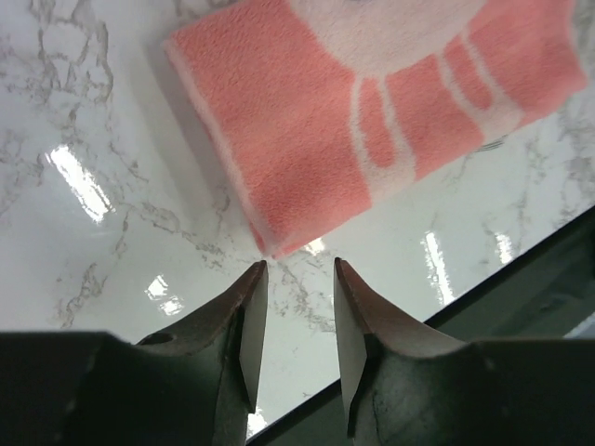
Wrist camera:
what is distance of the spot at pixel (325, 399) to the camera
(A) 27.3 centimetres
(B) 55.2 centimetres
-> A
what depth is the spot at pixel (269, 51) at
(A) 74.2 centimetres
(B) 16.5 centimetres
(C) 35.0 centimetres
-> B
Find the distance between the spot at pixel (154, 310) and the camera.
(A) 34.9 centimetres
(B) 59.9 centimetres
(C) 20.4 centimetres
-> C
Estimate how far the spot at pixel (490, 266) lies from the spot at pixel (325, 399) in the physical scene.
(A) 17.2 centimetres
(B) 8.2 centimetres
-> A
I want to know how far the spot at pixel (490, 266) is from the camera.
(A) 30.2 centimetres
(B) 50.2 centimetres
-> A
